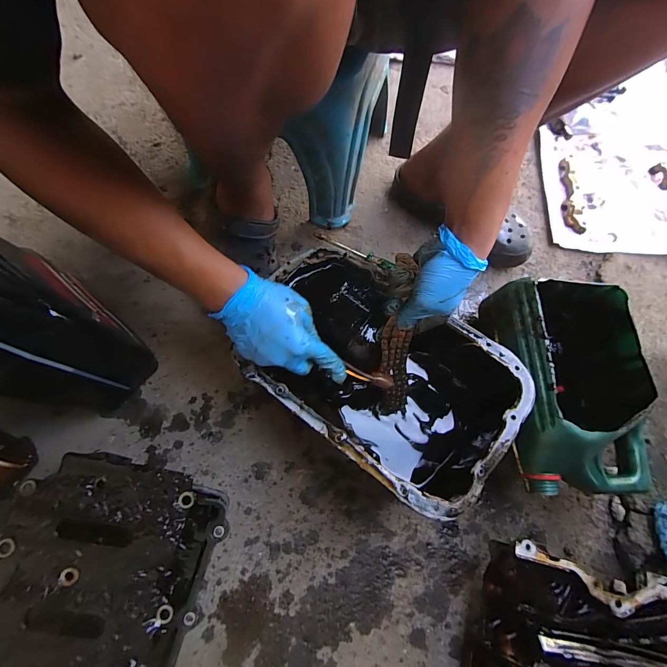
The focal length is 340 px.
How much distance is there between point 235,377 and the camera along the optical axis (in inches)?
19.25

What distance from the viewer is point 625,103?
0.75 metres

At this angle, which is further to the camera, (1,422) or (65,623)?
(1,422)

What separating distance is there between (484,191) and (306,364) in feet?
0.82

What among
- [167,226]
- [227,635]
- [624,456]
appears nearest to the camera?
[167,226]

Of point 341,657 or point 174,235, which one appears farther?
point 341,657

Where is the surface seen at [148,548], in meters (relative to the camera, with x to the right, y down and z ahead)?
(-0.183, 0.212, 0.337)

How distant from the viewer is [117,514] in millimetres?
344

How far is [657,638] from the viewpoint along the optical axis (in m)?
0.38

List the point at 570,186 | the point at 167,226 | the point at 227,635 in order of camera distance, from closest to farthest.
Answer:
the point at 167,226 → the point at 227,635 → the point at 570,186

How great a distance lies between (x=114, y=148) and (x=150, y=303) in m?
0.26

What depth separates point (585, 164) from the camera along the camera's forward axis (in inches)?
27.36

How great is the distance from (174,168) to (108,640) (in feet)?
2.11

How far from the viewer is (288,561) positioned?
0.43m

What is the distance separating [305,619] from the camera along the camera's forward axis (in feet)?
1.37

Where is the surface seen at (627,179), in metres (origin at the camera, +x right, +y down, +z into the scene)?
(0.589, -0.310, 0.688)

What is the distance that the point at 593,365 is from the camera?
1.713 feet

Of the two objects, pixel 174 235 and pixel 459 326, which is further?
pixel 459 326

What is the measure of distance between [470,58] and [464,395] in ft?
1.26

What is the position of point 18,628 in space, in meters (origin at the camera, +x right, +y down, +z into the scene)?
(-0.284, 0.265, 0.309)

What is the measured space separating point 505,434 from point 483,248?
19.7 centimetres

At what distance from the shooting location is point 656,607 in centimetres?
39.3

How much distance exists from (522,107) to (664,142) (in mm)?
737
